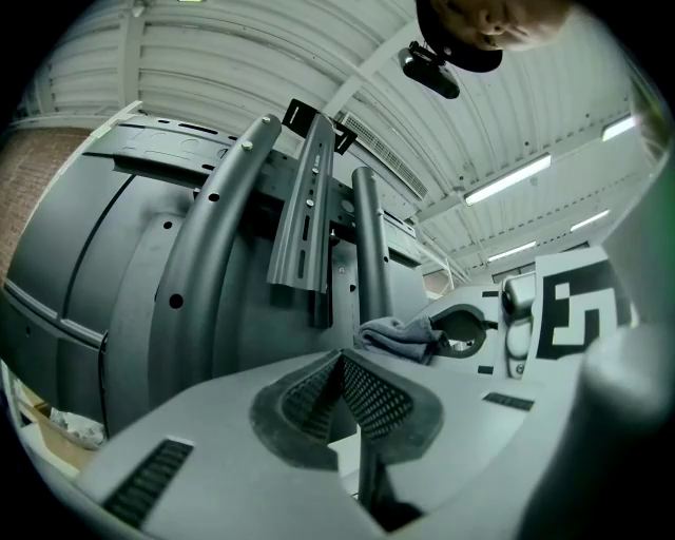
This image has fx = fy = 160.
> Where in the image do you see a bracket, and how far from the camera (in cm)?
<307, 210>, 23 centimetres
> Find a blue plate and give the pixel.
I can't answer that: there isn't a blue plate in the photo.
